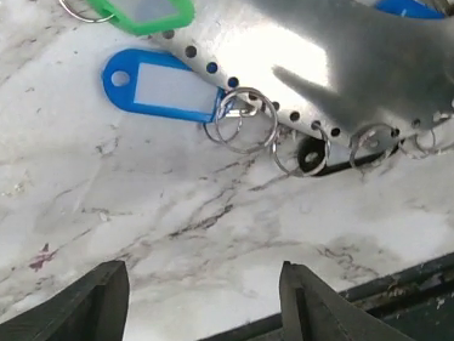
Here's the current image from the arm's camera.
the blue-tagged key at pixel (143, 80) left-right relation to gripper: left
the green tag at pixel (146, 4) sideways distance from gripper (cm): left 1.9
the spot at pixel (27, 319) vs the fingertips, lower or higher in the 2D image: lower
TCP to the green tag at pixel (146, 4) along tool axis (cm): 7.0
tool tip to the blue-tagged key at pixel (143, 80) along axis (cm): 6.3
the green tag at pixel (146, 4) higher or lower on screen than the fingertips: higher
